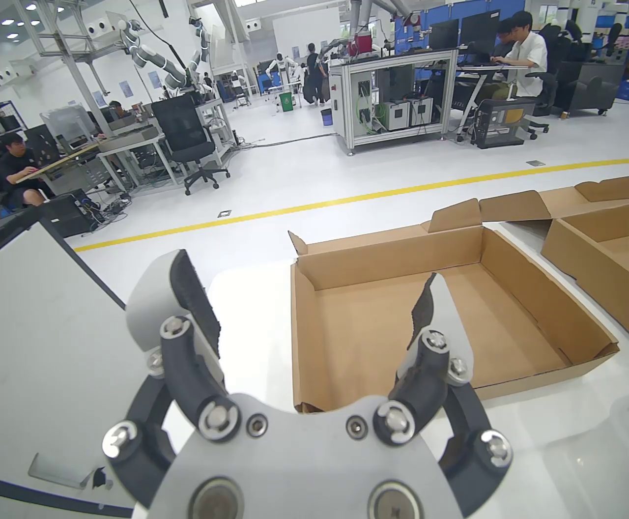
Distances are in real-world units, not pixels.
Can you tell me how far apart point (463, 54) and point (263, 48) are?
5.00m

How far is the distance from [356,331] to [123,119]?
4643 millimetres

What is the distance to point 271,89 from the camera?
5.93 m

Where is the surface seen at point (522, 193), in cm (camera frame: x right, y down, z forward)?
(39.4, -12.7, 40.8)

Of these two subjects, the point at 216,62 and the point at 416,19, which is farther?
the point at 216,62

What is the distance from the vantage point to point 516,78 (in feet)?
7.79

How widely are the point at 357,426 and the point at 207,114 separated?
4.31 m

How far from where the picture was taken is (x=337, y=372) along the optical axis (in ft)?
0.97

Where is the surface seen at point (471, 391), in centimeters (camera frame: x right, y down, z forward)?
(5.4, 4.2, 7.4)

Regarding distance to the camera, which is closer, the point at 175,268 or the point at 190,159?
the point at 175,268

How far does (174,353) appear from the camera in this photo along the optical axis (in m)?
0.08

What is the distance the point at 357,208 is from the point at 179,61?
3.32 metres

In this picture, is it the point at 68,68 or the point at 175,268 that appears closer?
the point at 175,268

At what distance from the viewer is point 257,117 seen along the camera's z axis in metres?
5.51

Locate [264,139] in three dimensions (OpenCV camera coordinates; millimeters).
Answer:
(-793, -2299, 4310)

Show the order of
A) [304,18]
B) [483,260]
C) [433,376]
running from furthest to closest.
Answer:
[304,18] > [483,260] > [433,376]

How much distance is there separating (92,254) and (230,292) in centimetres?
260.6

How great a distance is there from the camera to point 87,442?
377 mm

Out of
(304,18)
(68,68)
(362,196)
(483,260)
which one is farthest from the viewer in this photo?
(304,18)

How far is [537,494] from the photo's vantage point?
0.17 m

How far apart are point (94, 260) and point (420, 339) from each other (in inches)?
112.44

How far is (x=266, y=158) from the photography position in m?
3.51

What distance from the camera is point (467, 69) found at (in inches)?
91.21
